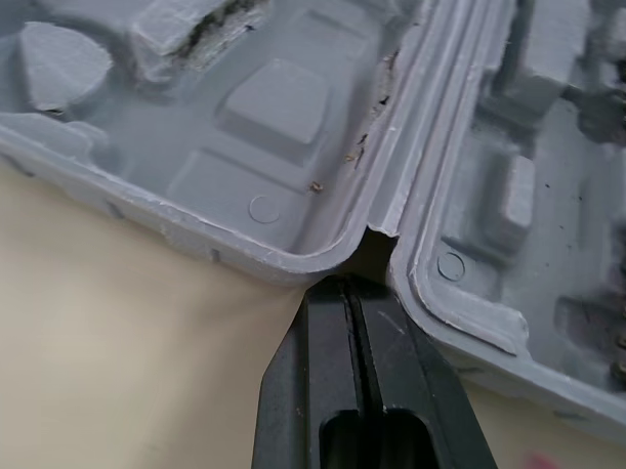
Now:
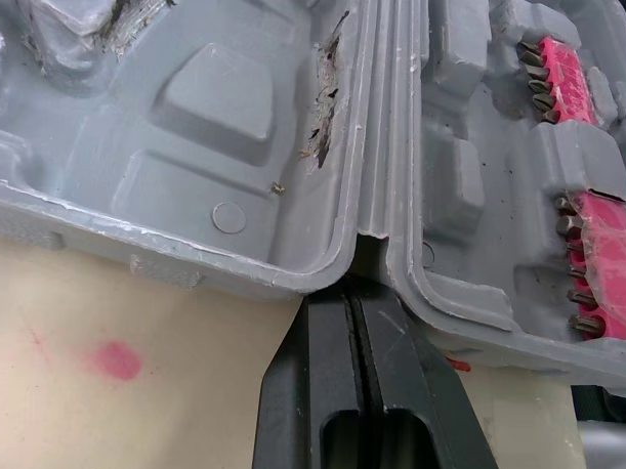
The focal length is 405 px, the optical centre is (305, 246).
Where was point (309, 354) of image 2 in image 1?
on the gripper
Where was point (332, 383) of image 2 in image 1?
on the gripper
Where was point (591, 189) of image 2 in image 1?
out of view
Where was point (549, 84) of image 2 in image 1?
out of view
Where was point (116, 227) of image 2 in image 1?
moved
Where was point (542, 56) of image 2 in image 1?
out of view
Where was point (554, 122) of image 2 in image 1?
out of view
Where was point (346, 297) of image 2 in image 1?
on the gripper
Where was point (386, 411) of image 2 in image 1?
on the gripper
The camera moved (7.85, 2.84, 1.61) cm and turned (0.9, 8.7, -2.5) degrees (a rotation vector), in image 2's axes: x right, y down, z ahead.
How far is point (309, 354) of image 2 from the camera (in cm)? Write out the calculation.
Same point in image 1: it moves with the camera, so can't triangulate
Depth by eye ≈ 6.7 cm
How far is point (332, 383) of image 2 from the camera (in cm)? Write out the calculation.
Same point in image 1: it moves with the camera, so can't triangulate
Depth by eye ≈ 6.2 cm
